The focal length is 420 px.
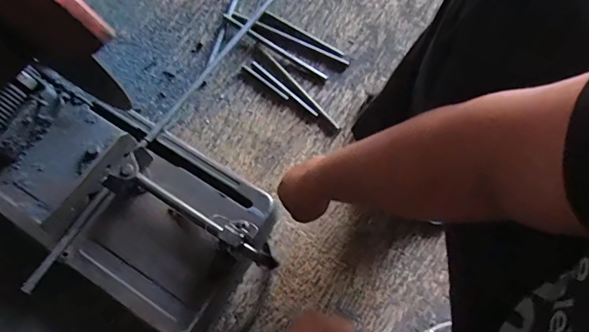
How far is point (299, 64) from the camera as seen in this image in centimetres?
80.7

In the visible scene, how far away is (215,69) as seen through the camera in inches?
31.90

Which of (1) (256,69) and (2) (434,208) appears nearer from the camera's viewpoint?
(2) (434,208)

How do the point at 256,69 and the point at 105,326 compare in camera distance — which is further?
the point at 256,69

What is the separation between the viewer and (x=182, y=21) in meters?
0.847

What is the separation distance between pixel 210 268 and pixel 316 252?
0.178 metres

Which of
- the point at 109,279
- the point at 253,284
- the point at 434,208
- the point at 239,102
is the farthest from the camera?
the point at 239,102

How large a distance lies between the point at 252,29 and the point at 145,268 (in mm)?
485

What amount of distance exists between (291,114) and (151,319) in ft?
1.346

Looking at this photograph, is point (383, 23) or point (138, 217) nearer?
point (138, 217)

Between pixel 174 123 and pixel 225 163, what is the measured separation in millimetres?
123

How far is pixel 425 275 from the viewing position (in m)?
0.684

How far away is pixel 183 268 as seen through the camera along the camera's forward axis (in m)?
0.621

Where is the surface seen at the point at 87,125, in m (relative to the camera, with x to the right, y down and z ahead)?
(-0.343, -0.067, 0.698)

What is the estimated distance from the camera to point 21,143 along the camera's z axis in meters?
0.659

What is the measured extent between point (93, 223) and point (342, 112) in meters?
0.457

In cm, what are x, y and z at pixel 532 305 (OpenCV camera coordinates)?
(14.6, 8.5, 25.8)

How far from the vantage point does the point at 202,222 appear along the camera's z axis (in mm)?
611

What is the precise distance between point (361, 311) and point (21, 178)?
0.578m

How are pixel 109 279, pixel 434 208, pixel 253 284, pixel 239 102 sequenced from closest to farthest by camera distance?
pixel 434 208 → pixel 109 279 → pixel 253 284 → pixel 239 102

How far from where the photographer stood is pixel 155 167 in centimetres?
66.5

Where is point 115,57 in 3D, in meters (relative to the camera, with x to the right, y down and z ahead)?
(-0.343, -0.208, 0.807)

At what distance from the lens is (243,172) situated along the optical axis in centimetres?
74.1
